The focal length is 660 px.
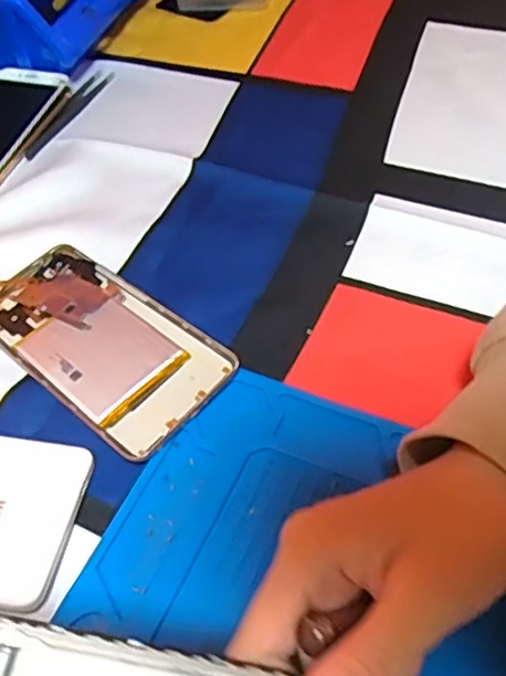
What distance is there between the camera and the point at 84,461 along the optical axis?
315 millimetres

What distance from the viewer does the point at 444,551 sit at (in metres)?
0.203

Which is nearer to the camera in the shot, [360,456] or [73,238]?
[360,456]

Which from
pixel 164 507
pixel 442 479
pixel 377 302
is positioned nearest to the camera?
pixel 442 479

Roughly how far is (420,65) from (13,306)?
34.5 cm

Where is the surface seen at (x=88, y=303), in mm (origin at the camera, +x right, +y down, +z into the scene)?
(-92, -20, 373)

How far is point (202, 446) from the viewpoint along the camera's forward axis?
31.5 centimetres

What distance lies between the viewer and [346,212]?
0.407m

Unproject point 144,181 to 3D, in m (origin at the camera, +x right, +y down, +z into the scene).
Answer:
(-0.073, -0.105, 0.443)

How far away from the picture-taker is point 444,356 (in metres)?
0.338

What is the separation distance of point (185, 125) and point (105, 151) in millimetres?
61

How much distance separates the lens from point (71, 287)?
38.4 cm

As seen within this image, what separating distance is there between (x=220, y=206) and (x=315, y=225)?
6.6 centimetres

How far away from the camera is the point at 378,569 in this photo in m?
0.205

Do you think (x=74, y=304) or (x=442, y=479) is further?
(x=74, y=304)

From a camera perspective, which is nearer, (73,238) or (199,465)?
(199,465)

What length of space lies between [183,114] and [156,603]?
13.71 inches

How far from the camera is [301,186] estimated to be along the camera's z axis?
426 millimetres

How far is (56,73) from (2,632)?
0.441m

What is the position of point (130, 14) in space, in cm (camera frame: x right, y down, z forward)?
(-11.0, -29.0, 58.9)

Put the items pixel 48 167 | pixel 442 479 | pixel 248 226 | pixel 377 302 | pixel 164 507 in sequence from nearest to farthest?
1. pixel 442 479
2. pixel 164 507
3. pixel 377 302
4. pixel 248 226
5. pixel 48 167

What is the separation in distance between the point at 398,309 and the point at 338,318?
33 millimetres

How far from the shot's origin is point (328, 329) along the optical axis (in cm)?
35.7
